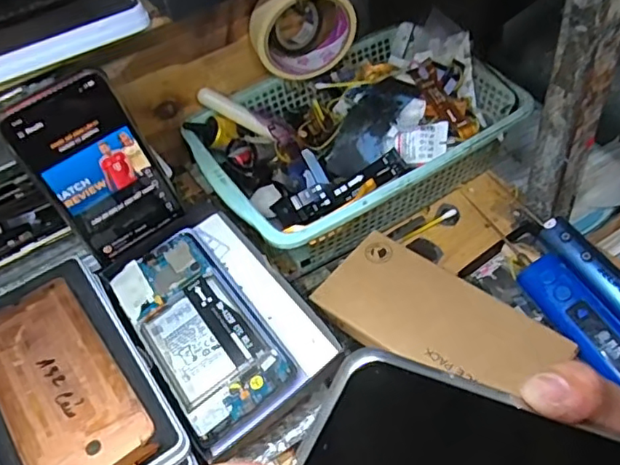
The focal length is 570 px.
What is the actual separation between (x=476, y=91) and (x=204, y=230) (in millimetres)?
279

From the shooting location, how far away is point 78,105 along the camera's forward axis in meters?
0.384

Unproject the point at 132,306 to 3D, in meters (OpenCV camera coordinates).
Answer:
(-0.124, 0.052, 0.410)

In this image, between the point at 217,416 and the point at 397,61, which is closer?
the point at 217,416

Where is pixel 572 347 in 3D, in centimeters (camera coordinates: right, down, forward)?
(17.8, 7.8, 37.7)

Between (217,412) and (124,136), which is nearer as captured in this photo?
(217,412)

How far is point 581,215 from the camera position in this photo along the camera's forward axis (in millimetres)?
612

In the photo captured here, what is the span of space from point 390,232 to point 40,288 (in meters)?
0.276

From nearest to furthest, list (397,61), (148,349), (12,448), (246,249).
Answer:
(12,448), (148,349), (246,249), (397,61)

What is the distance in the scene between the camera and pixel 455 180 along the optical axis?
0.506 m

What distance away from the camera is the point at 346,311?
407 mm

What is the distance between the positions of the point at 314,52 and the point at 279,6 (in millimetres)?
75

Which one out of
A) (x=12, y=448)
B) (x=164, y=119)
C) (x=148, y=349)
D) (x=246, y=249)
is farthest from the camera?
(x=164, y=119)

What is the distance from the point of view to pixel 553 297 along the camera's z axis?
396 mm

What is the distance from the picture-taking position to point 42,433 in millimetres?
351

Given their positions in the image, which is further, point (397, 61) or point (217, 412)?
point (397, 61)

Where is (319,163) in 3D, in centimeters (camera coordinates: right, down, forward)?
(0.9, -6.2, 51.6)

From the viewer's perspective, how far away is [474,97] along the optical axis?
1.711 feet

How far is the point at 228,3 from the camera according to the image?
0.484 metres

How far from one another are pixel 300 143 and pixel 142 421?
27.6cm

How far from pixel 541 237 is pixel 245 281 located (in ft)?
0.761

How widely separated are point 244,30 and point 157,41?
7.6 cm

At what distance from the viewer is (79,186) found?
40.7 cm
